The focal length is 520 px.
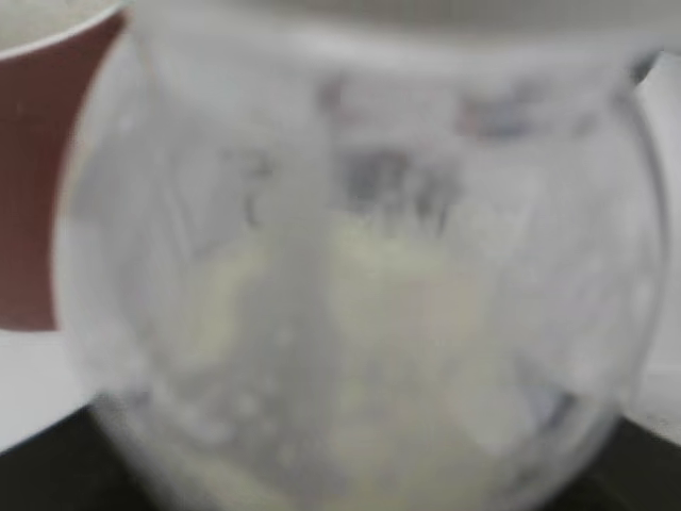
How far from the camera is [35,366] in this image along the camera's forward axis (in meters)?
0.143

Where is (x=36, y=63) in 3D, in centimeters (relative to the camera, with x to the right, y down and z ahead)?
(-5.9, -3.4, 10.2)

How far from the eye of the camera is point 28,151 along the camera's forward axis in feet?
0.362

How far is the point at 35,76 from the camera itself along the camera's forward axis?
10.3 cm

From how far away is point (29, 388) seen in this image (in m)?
0.139

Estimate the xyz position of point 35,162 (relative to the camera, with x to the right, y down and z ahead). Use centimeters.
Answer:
(-6.6, -1.6, 11.2)

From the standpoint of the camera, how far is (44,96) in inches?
4.18

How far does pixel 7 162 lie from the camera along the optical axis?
0.359ft

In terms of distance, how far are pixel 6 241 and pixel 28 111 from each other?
0.033 m

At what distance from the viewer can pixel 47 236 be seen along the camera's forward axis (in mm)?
124

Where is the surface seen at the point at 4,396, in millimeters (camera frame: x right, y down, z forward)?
(-88, 42, 137)

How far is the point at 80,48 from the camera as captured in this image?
4.26 inches

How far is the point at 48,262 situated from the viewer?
0.424ft
